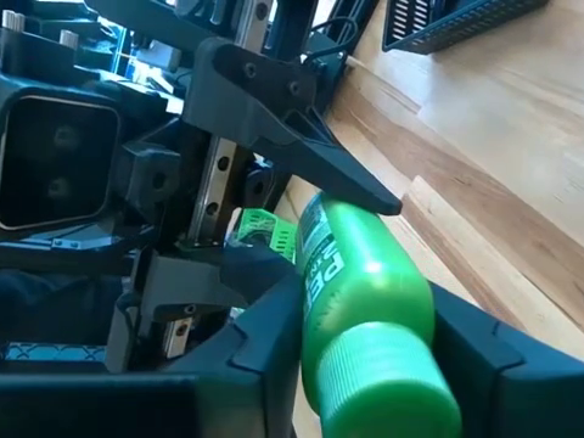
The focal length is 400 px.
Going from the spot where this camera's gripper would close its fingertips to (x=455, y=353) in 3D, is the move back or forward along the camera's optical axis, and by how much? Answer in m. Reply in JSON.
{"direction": "back", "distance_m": 0.039}

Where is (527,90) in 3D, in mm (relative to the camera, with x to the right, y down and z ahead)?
(194, -106, 311)

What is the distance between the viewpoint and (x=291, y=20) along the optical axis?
0.177 metres

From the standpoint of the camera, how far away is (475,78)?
35.8 centimetres

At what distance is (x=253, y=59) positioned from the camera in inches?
5.57

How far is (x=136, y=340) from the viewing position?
0.555 feet

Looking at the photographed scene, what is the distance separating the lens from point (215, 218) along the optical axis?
0.172 meters

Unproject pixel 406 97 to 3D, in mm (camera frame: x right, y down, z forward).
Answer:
(129, -135, 433)

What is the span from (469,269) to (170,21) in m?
0.298

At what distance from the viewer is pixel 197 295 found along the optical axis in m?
0.156

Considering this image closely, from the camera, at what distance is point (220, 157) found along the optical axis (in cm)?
16.2

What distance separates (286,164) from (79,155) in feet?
0.242

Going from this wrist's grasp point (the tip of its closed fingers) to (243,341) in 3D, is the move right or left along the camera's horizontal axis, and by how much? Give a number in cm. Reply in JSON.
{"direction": "left", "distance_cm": 2.6}

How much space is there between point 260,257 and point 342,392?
10.8cm

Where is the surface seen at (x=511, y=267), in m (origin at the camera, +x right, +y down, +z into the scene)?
(0.174, 0.038, 0.300)

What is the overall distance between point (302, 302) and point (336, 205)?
42 mm

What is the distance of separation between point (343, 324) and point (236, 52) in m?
0.102

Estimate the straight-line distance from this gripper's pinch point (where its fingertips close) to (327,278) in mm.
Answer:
28

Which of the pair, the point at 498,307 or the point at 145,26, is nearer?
the point at 145,26

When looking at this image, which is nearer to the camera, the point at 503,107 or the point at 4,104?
the point at 4,104

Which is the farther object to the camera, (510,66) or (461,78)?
(461,78)

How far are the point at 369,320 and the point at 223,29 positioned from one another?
0.406ft

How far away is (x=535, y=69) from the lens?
30.7cm

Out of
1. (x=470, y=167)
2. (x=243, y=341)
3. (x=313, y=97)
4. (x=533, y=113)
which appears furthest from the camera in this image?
(x=470, y=167)

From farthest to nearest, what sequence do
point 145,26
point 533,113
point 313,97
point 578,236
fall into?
point 533,113, point 578,236, point 313,97, point 145,26

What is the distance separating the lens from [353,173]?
12.6 centimetres

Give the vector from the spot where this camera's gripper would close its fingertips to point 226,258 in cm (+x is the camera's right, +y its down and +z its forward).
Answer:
(-4.4, -0.3, 5.3)
